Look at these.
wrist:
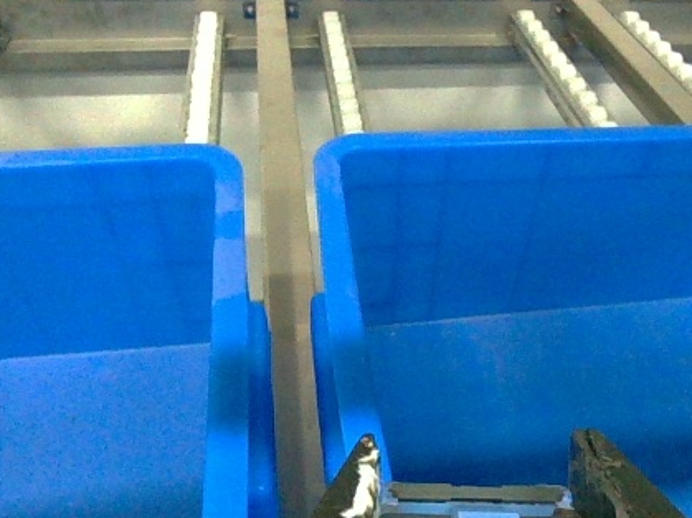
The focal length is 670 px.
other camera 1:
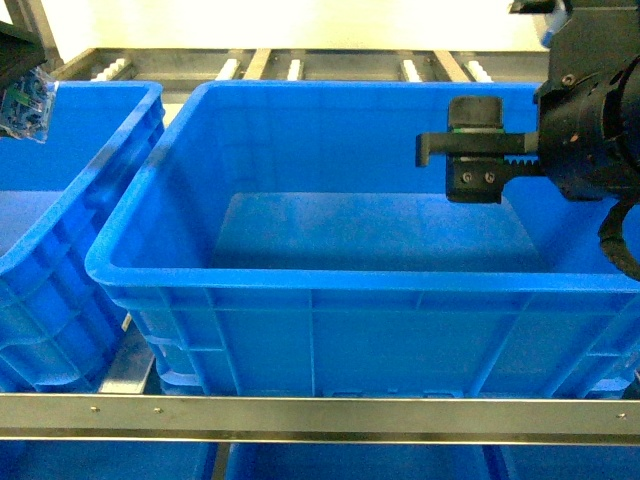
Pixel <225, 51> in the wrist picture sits 995 millimeters from the camera.
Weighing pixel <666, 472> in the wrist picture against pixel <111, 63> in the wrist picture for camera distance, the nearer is pixel <666, 472> in the wrist picture.
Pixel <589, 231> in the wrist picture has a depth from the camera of 458 millimeters.
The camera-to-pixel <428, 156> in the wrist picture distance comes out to 400 millimeters.
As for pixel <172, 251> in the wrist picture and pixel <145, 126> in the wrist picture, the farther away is pixel <145, 126> in the wrist picture.
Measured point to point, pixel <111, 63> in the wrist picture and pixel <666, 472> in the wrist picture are 913 millimeters apart.
